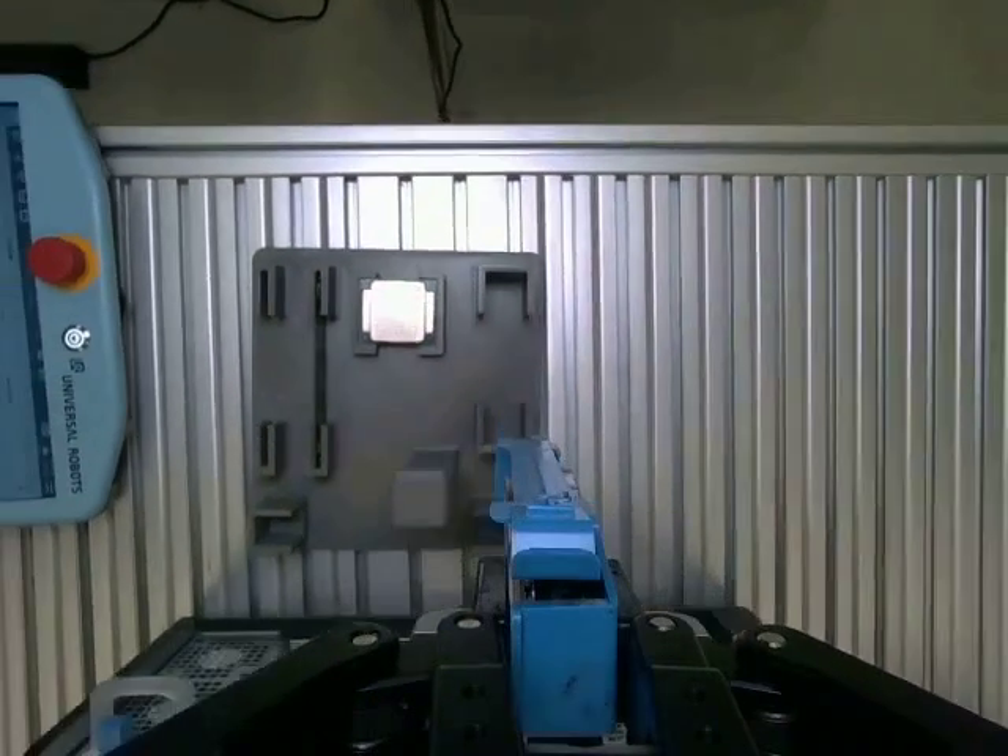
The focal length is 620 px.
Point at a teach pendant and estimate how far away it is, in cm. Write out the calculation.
Position in the image: (49, 300)
Endpoints: (63, 87), (63, 522)
Span in the image = 522 − 87 = 435 px
Physical span ≈ 28.7 cm
Depth = focal length × physical span / span in the image = 620 × 28.7 / 435 = 40.9 cm
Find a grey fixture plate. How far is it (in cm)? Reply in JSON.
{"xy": [396, 411], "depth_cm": 44.4}
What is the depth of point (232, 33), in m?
1.217
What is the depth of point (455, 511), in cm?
45.3
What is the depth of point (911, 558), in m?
0.474
